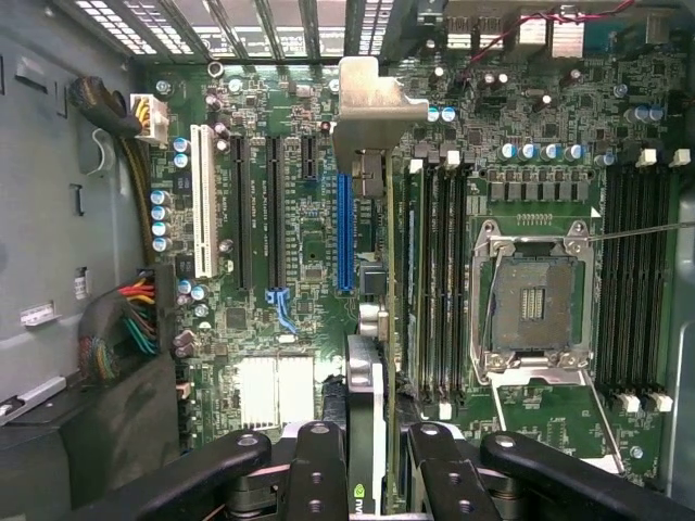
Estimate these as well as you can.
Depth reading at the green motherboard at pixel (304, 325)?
~262 mm
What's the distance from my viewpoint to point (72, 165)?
~191 mm
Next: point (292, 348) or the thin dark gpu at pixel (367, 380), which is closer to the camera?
the thin dark gpu at pixel (367, 380)
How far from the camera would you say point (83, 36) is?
~198 mm
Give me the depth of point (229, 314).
~259 mm
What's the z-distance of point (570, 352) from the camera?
~264 mm
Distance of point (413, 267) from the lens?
~258 mm
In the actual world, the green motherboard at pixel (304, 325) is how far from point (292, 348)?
~17 mm
